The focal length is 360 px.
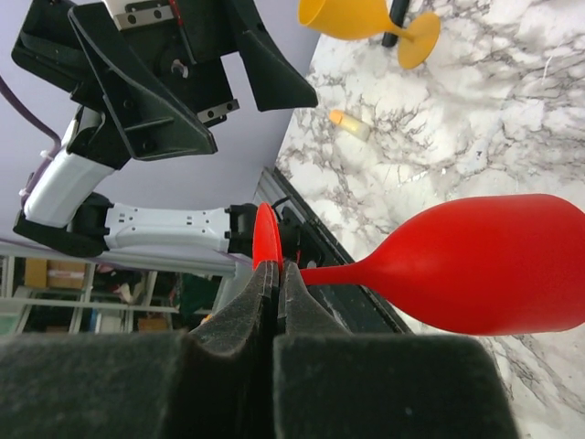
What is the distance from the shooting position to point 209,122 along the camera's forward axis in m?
0.303

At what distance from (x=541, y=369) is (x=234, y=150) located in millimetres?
744

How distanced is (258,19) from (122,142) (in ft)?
0.621

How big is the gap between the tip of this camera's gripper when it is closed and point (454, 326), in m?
0.096

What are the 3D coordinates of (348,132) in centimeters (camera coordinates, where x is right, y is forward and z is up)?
(8.8, 59.3, 14.9)

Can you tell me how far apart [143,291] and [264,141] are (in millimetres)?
2091

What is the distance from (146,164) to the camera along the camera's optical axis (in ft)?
2.693

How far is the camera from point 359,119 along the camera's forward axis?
585 millimetres

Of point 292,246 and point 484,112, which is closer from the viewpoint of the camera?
point 484,112

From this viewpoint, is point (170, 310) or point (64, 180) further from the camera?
point (170, 310)

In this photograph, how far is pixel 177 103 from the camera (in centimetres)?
21.9

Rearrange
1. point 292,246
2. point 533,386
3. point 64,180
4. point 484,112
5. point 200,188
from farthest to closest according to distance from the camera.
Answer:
1. point 200,188
2. point 292,246
3. point 64,180
4. point 484,112
5. point 533,386

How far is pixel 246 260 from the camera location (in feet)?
3.001

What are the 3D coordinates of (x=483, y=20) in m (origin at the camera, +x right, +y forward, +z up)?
(0.213, 0.399, 0.227)

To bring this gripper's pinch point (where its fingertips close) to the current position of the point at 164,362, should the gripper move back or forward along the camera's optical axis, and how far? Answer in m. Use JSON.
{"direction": "back", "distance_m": 0.118}

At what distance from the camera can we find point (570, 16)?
12.53 inches

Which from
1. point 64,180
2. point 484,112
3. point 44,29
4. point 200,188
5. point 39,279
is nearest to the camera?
point 44,29

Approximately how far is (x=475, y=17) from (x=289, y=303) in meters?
0.457

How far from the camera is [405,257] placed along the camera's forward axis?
0.585 feet

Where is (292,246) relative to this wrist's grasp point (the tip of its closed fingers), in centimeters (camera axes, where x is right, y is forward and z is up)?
(0.0, 52.2, -2.6)

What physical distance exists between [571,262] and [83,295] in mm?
2808

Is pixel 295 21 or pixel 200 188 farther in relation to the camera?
pixel 200 188

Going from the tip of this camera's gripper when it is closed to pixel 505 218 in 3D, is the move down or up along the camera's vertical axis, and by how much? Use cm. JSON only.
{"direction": "up", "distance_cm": 2.1}

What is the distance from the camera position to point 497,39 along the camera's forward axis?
1.246 ft

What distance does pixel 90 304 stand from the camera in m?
2.478

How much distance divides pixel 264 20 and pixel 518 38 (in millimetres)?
546

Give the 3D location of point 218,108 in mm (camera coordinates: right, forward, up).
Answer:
(-65, 305, 97)
